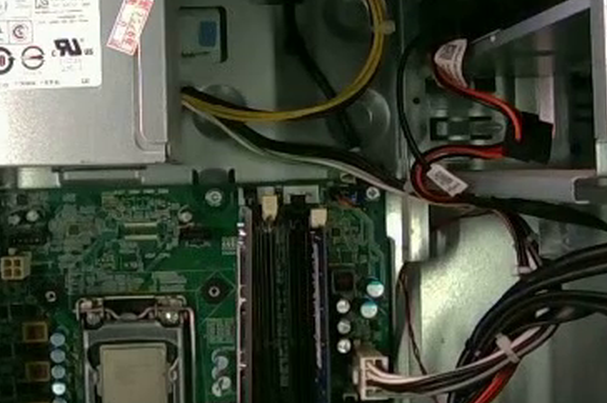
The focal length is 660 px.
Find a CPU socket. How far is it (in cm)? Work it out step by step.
Pixel: (135, 348)
Edge pixels: (84, 369), (187, 369)
Size in pixels = 187 - 84 = 103 px
Real size ≈ 4.6 cm
Distance from the camera = focal length · real size / size in pixels = 660 · 4.6 / 103 = 29.5 cm
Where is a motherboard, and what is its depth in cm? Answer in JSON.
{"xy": [62, 330], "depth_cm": 30.2}
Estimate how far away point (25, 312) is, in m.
0.303
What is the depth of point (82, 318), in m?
0.300
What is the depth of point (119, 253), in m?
0.303
